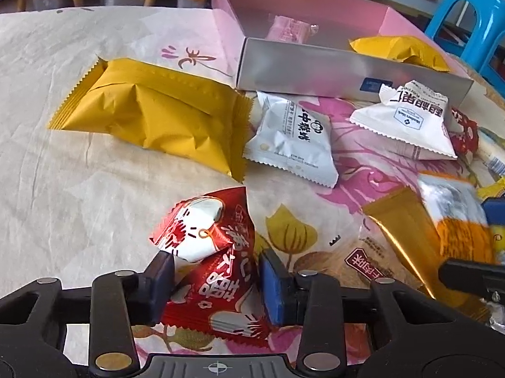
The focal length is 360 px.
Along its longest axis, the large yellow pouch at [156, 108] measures 0.115 metres.
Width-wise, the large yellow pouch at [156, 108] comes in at 0.049 metres.
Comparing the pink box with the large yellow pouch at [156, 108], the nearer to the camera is the large yellow pouch.
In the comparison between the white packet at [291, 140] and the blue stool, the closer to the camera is the white packet.
